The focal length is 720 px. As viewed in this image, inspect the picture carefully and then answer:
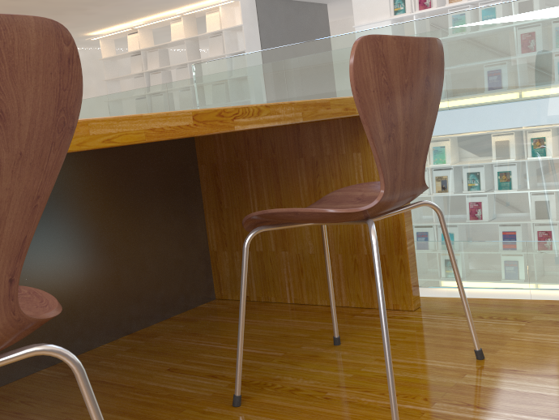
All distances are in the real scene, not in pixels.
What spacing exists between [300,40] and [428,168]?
8889 mm

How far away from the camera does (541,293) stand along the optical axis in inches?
268

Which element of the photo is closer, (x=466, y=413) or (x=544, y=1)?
(x=466, y=413)

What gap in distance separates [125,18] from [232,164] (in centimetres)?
845

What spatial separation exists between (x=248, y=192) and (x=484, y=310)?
796 mm

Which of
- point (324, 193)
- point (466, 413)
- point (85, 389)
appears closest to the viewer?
point (85, 389)

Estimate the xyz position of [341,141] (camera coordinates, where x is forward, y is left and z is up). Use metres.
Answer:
(2.07, -0.18, 0.20)

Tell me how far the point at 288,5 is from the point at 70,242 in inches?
355

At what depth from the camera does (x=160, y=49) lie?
417 inches

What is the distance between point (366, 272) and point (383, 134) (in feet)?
2.79

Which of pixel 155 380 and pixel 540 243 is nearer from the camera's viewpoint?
pixel 155 380

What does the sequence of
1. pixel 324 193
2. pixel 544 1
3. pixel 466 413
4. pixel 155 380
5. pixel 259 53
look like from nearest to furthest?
pixel 466 413
pixel 155 380
pixel 544 1
pixel 324 193
pixel 259 53

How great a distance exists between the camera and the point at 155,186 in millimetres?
2230

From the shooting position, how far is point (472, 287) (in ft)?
6.78

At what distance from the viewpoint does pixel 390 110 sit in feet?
4.29

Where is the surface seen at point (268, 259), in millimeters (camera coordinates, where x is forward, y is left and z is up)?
(2287, 35, -158)

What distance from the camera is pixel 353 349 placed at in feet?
5.77

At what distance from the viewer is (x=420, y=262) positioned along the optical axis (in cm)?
213

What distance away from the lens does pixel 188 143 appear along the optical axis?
7.73ft

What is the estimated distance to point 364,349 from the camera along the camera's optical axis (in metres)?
1.75

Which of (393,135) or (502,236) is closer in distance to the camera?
(393,135)

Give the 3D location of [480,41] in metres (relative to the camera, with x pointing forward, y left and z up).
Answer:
(1.95, -0.53, 0.45)

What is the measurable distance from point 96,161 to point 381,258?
2.81ft
